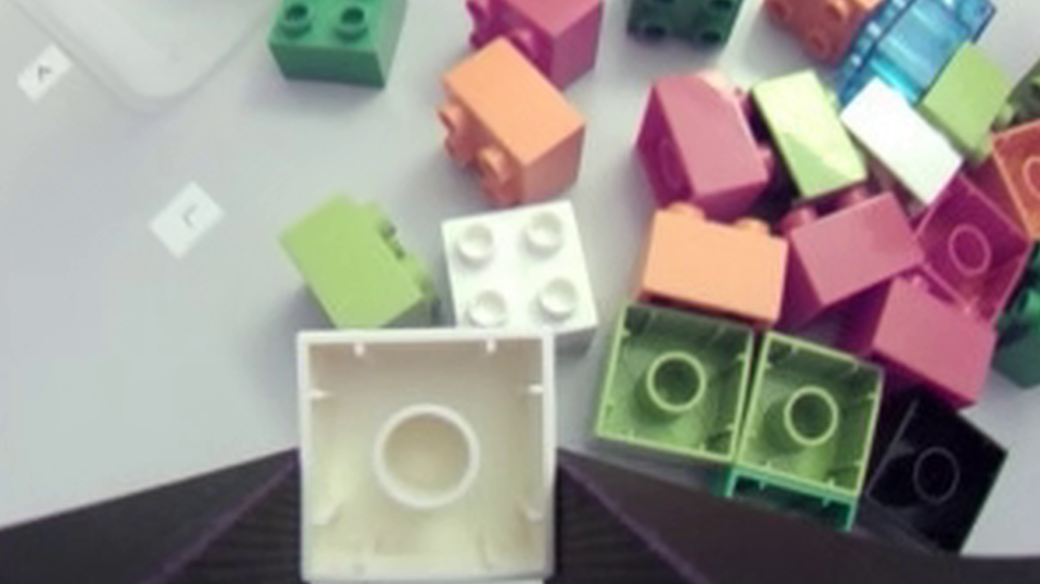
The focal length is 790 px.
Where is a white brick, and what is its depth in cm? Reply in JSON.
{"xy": [428, 438], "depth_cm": 10.0}
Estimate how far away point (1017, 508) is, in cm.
16.3
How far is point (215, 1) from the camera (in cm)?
22.6
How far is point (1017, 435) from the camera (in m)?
0.170
